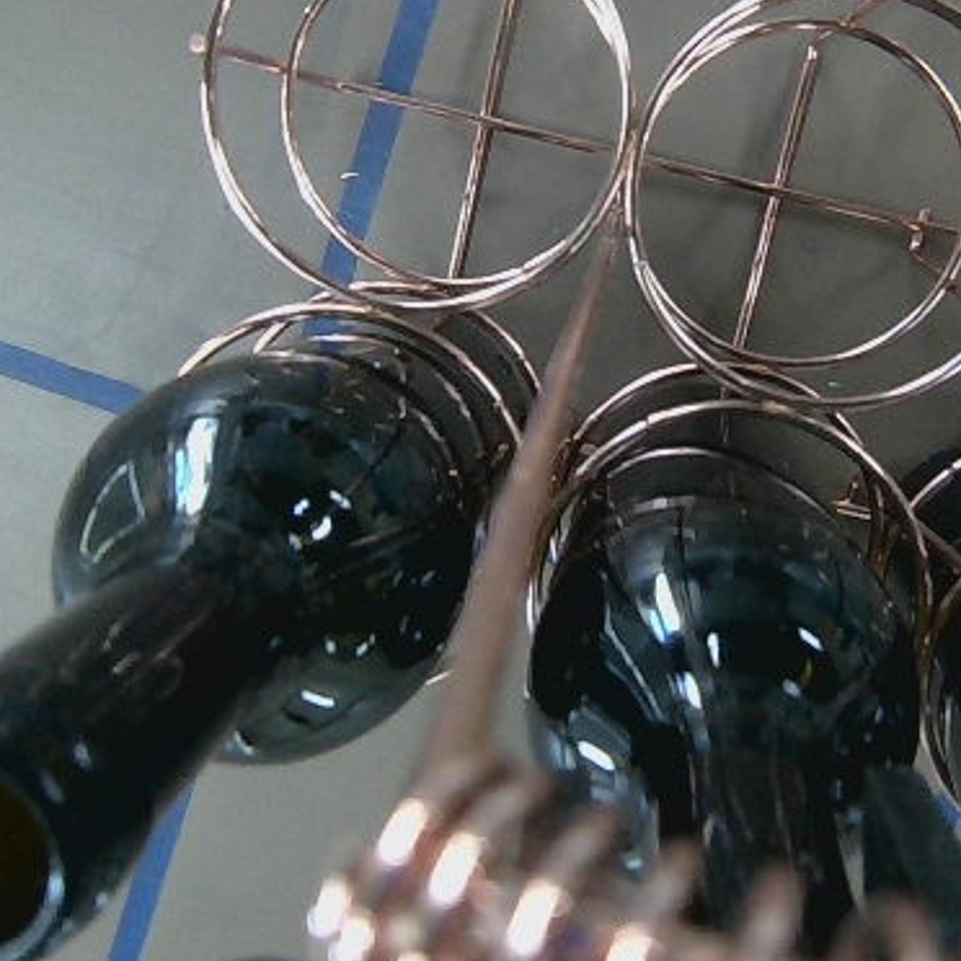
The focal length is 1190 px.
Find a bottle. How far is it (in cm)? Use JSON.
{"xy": [264, 530], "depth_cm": 17.5}
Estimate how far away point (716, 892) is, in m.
0.120
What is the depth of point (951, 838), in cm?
13.7
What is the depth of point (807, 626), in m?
0.168
